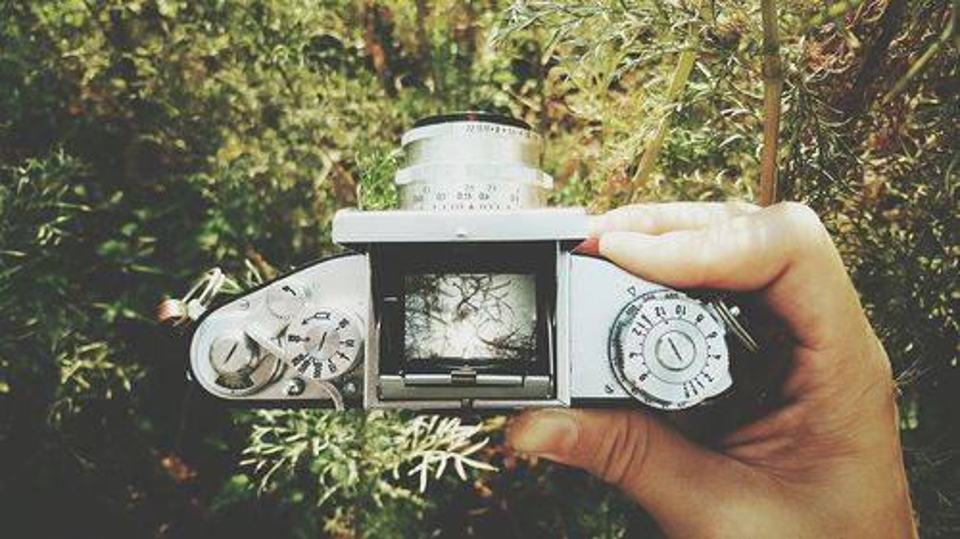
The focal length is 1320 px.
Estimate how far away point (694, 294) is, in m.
0.348
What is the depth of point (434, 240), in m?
0.336
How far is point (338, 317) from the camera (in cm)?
35.7
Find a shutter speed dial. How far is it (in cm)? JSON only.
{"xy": [669, 350], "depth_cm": 34.6}
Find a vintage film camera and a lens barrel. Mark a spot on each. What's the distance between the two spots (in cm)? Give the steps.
Vintage film camera: at (467, 302), depth ≈ 35.3 cm
Lens barrel: at (471, 164), depth ≈ 35.5 cm
Difference in the image plane ≈ 3.7 cm
Depth difference = 35.5 − 35.3 = 0.2 cm
Distance = √(difference in the image plane² + depth difference²) = √(3.7² + 0.2²) = 3.7 cm
